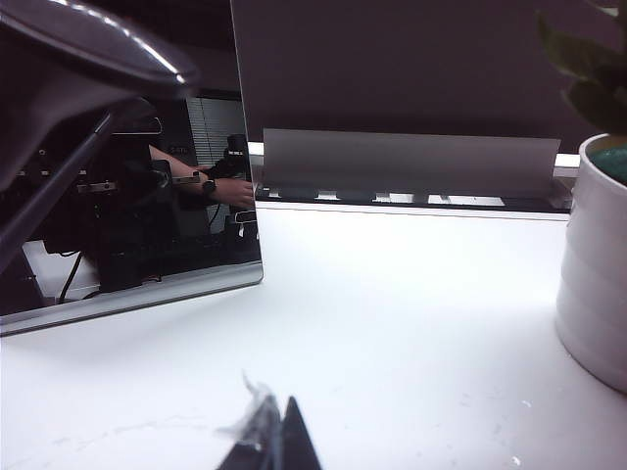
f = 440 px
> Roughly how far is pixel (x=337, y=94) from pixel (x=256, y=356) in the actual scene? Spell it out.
fifteen inches
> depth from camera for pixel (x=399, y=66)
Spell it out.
twenty-two inches
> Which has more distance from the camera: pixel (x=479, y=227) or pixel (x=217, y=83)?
pixel (x=479, y=227)
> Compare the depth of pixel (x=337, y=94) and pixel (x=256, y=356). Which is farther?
pixel (x=337, y=94)
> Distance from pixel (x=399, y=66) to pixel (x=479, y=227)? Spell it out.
nine inches
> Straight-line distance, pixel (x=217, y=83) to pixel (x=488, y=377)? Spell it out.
eleven inches
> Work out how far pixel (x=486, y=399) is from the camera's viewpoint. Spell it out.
eleven inches
